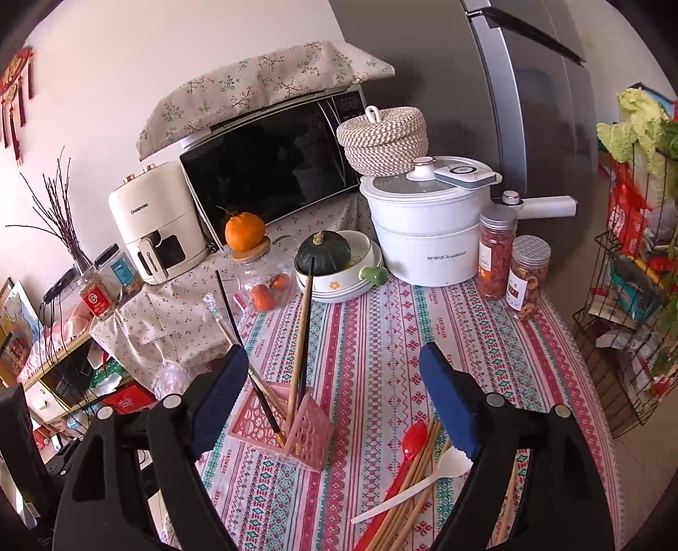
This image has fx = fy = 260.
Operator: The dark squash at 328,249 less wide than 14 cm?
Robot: Yes
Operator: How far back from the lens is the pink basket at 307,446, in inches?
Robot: Estimated at 9.1 in.
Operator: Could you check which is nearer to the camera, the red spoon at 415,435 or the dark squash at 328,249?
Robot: Looks like the red spoon.
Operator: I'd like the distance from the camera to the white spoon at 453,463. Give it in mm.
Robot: About 208 mm from the camera.
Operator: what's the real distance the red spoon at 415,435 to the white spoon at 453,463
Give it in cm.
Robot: Just about 5.9 cm.
